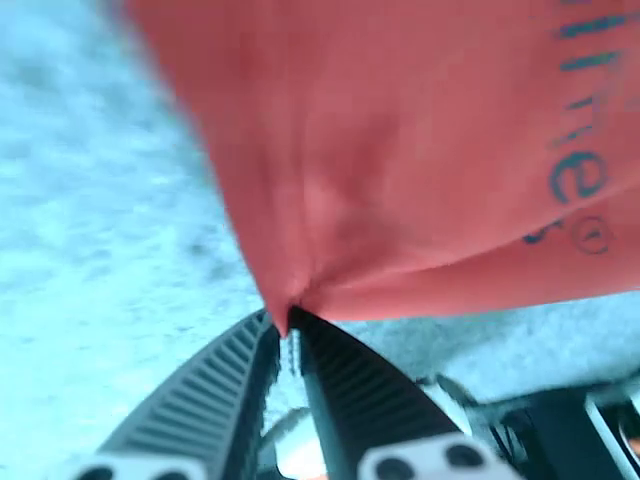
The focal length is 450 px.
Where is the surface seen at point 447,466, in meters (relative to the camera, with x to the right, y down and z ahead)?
(0.021, 0.036, 0.073)

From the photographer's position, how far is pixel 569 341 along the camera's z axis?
227 millimetres

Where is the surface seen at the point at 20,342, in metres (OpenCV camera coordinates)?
(-0.099, 0.034, 0.150)

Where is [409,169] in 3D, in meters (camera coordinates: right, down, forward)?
(0.023, -0.018, 0.115)

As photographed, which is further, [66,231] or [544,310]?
[544,310]

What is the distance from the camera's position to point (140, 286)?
0.139m

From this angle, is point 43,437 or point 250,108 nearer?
point 250,108

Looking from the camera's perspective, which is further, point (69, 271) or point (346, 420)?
point (69, 271)

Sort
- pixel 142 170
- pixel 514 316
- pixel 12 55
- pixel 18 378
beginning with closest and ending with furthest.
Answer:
pixel 12 55
pixel 142 170
pixel 18 378
pixel 514 316

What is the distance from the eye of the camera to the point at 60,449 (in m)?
0.217

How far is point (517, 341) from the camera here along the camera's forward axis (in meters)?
0.216

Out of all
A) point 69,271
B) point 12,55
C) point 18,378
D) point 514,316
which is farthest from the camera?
point 514,316

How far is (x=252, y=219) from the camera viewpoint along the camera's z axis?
119 mm

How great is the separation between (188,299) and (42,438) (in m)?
0.125

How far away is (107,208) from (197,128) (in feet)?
0.114

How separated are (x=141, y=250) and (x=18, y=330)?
0.056 m

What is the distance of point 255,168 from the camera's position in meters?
0.108

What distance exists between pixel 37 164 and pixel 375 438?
92mm

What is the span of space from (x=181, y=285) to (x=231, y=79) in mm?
72

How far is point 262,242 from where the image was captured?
0.125 meters

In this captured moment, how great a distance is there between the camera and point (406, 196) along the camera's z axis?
120 mm

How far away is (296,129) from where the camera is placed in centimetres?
10.3

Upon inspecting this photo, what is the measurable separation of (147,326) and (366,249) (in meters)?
0.080
